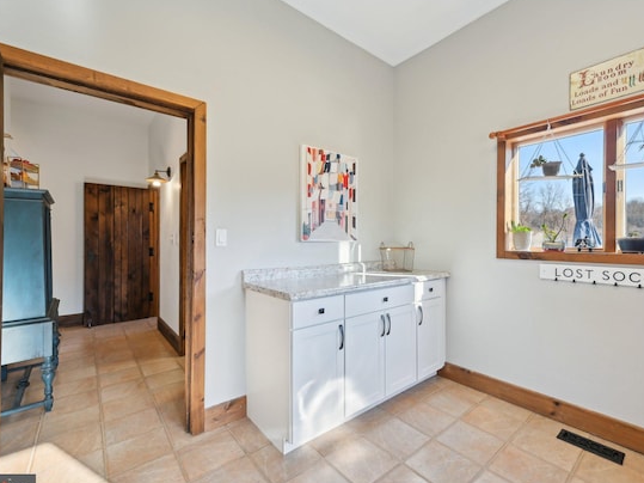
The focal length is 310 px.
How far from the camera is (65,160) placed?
426 cm

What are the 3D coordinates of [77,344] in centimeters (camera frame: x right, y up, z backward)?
(-274, -117, -365)

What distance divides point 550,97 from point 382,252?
1695 mm

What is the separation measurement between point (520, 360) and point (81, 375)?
3615 millimetres

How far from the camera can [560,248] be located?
2.04 metres

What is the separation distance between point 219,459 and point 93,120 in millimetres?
4657

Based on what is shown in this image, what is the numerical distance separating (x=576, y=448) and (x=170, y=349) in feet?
11.8

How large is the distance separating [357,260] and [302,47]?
1.81 meters

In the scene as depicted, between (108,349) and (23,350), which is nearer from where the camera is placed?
(23,350)

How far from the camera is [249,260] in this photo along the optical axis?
7.26 feet

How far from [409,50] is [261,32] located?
1.44 meters

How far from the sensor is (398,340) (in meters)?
2.22

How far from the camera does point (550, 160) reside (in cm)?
217

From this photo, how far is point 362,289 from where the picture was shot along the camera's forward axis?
6.57 feet

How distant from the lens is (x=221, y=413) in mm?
2071

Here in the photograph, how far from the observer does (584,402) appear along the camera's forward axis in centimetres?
192

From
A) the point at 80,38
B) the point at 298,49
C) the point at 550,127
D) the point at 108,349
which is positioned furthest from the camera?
the point at 108,349

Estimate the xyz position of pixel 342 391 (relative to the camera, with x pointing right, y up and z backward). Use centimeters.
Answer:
(13, -92, -191)

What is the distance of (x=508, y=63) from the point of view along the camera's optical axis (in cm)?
232

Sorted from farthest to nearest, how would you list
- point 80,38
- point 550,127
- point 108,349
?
point 108,349 → point 550,127 → point 80,38

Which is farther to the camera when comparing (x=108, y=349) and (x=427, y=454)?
(x=108, y=349)

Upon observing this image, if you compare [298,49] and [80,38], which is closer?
[80,38]

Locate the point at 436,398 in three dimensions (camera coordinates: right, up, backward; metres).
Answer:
(0.88, -1.20, -2.34)
